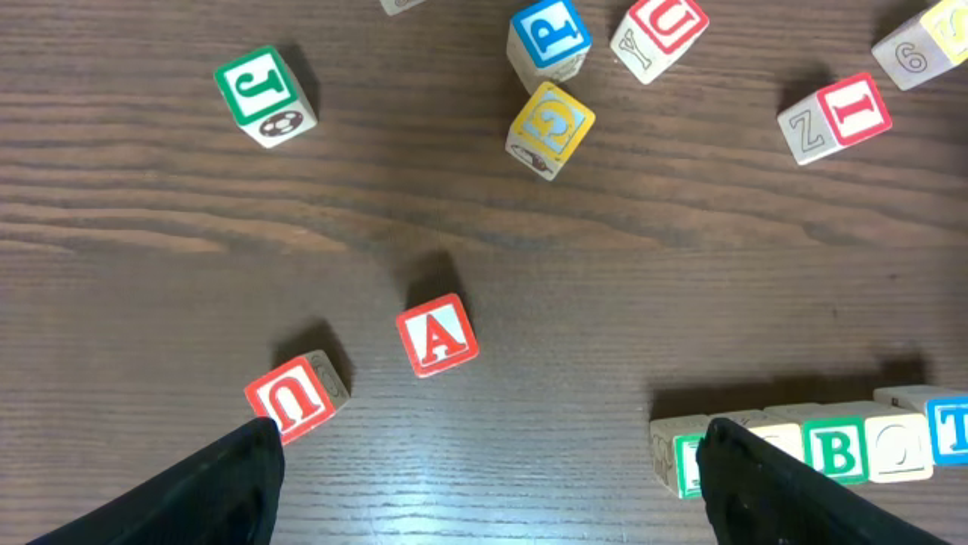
Checking: how far is the block from my camera right now? [centimeters] Round it.
22
Check whether the block measures more than 5.1 centimeters from side to side. (yes/no)
No.
